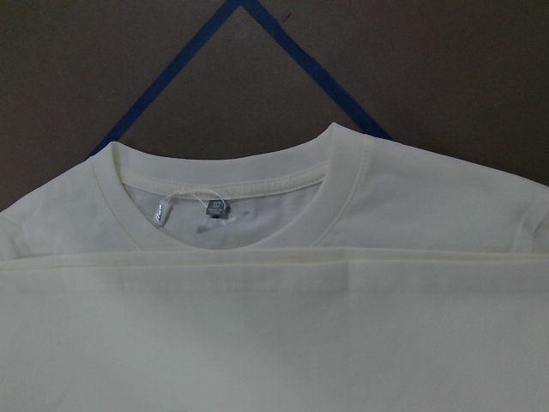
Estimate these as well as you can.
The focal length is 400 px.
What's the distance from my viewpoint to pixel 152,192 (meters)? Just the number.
0.284

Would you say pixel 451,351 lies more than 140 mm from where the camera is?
yes

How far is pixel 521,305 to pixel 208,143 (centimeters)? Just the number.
22.6

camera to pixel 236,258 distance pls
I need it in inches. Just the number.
10.8

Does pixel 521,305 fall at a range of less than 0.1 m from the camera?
no

